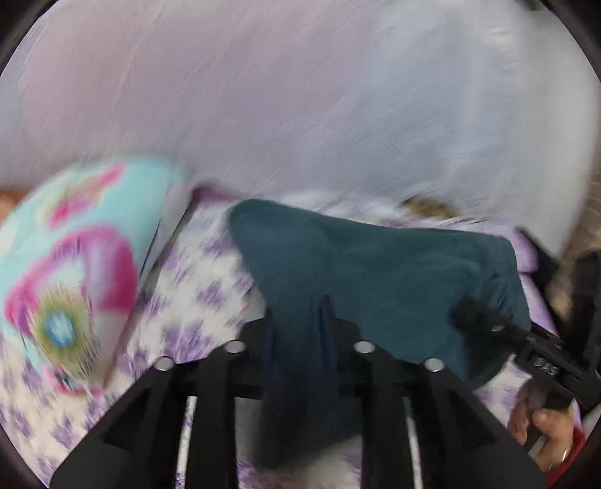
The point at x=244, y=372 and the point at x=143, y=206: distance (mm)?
333
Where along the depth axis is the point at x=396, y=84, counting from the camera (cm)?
33
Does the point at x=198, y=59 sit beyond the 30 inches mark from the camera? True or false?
False
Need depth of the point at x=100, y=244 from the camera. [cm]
21
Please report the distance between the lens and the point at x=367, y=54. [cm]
30
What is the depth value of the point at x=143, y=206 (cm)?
30
